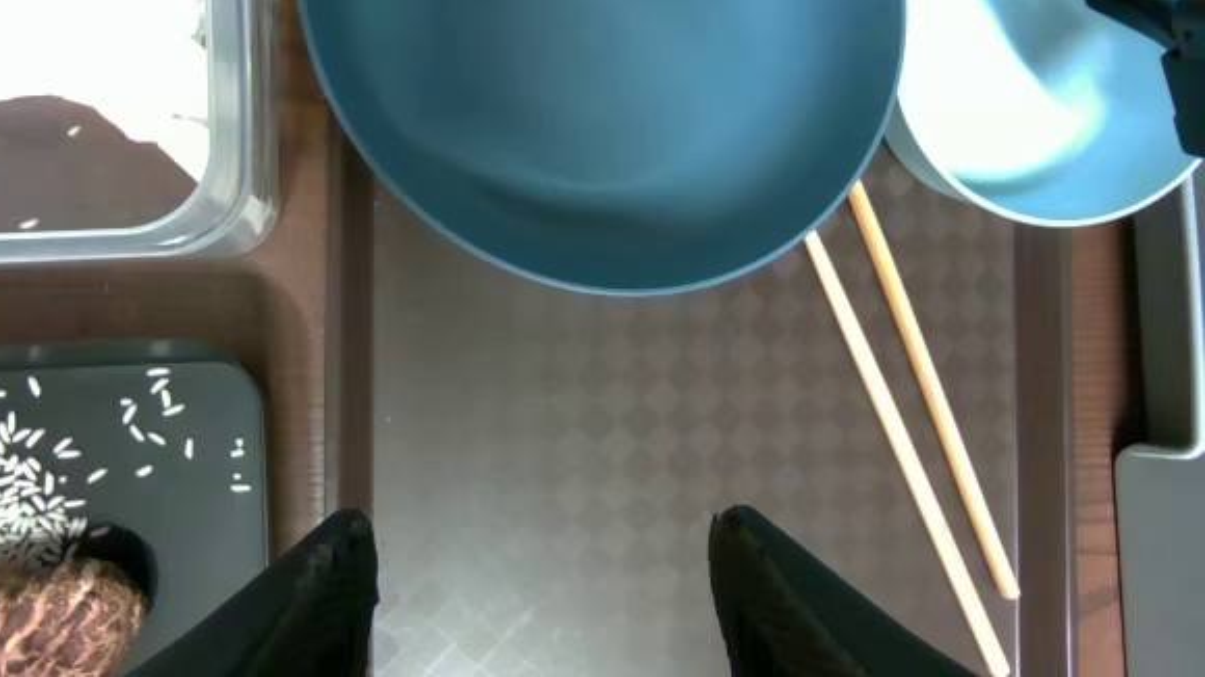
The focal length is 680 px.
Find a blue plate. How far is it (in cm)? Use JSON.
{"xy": [611, 88], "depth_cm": 26.1}
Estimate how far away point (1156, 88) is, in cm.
27.0
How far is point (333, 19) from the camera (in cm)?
22.2
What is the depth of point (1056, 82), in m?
0.285
